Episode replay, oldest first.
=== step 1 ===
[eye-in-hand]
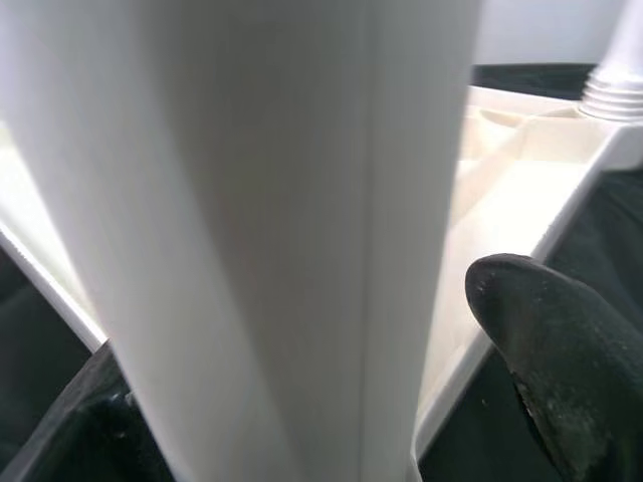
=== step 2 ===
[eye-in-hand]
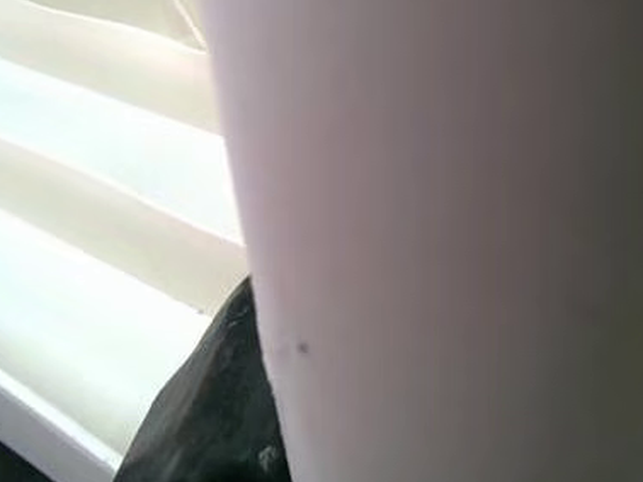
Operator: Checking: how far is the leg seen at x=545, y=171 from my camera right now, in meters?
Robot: 0.044
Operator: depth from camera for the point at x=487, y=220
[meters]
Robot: 0.047
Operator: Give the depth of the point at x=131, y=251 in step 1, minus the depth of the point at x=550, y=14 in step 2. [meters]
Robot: 0.031
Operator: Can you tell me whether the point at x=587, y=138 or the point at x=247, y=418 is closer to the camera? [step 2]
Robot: point at x=587, y=138
